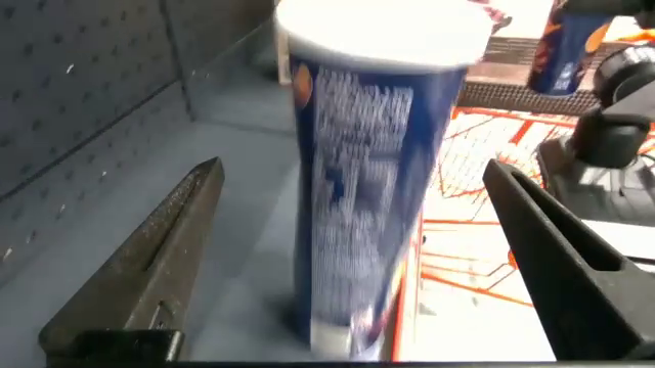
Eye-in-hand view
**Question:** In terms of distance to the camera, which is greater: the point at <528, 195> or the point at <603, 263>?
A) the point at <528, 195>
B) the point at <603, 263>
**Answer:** A) the point at <528, 195>

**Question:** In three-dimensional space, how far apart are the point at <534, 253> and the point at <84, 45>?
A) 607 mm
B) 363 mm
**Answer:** B) 363 mm

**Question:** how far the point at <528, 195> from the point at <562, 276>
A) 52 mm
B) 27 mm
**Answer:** B) 27 mm

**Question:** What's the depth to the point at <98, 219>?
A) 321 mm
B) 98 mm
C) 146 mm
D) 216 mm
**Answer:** A) 321 mm

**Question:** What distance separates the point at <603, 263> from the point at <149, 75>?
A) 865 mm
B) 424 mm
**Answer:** B) 424 mm

